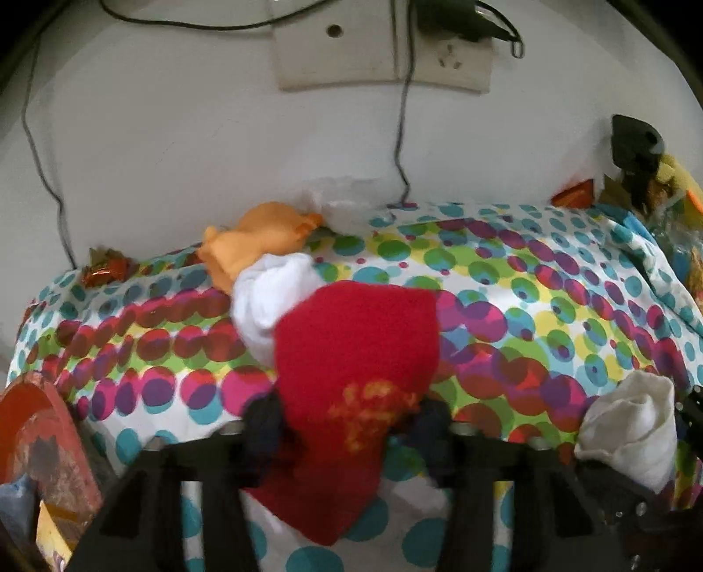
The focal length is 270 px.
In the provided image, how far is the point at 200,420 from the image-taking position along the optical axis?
4.64 inches

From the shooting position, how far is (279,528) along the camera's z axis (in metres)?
0.084

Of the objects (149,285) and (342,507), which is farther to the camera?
(149,285)

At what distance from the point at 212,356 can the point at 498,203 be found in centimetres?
29.7

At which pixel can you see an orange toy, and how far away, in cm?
(259, 237), 15.1 cm

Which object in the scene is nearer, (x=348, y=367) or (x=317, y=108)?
(x=348, y=367)

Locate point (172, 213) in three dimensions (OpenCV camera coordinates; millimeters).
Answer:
(-157, -82, 198)

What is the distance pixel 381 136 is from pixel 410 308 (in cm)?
16.4

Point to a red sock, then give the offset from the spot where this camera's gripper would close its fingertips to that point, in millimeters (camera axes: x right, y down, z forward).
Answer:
(356,347), offset (3, -21, -49)

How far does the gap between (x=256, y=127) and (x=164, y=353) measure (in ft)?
0.567

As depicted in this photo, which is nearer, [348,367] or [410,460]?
[348,367]

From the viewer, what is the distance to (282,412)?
0.273 feet

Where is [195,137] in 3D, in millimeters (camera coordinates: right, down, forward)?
(-116, -128, 155)

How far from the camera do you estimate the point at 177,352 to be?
0.479 feet

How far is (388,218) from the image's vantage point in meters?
0.221

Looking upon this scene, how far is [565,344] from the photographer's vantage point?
0.131 meters

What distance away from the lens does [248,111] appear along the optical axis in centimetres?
15.1

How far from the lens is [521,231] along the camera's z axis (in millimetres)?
206

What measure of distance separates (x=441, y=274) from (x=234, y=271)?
0.131 metres

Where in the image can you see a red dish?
(39, 422)

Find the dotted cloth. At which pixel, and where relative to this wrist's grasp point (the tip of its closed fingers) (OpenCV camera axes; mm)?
(527, 308), offset (121, -32, 21)
